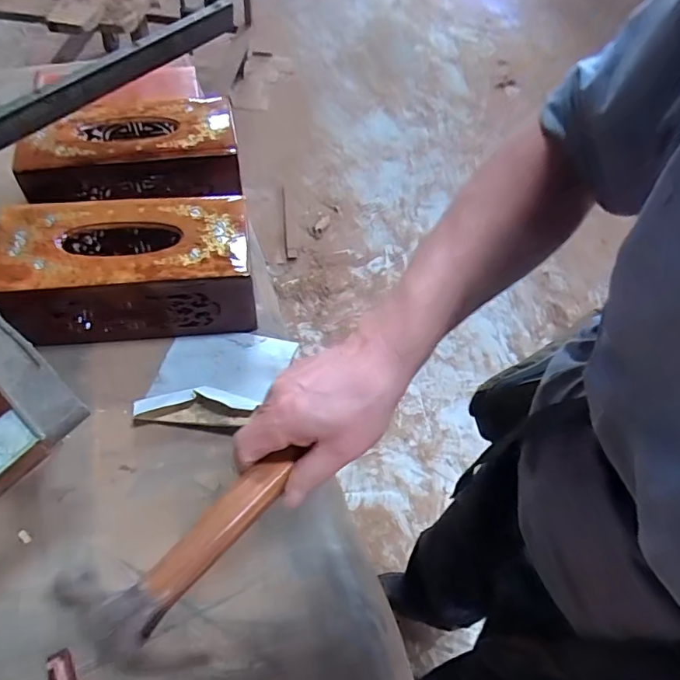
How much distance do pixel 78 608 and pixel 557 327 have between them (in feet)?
5.285

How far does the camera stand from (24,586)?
1.276 feet

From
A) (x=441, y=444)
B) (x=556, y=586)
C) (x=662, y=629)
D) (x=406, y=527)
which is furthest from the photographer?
(x=441, y=444)

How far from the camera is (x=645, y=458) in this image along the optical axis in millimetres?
253

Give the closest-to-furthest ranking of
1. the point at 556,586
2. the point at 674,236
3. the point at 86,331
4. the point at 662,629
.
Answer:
the point at 674,236 → the point at 662,629 → the point at 556,586 → the point at 86,331

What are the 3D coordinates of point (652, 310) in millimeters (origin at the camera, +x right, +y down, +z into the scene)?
(147, -13, 246)

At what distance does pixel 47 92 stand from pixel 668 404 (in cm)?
39.6

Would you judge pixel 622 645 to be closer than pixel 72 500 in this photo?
Yes

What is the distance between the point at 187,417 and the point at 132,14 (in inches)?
38.49

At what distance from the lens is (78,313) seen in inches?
19.65

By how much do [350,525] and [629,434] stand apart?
0.264m

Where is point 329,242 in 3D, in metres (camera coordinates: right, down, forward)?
(-0.046, -0.345, 1.793)

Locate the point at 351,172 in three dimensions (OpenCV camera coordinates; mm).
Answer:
(38, -672, 2057)

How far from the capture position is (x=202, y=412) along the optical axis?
485 millimetres

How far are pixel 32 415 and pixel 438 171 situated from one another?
2.097 m

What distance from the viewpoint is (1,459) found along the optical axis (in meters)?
0.272

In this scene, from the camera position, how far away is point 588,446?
0.330 meters

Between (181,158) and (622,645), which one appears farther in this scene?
(181,158)

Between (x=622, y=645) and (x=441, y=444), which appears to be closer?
(x=622, y=645)

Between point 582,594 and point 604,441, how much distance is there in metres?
0.113

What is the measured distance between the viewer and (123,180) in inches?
23.63

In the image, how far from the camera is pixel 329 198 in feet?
6.380

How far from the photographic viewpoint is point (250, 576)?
16.46 inches
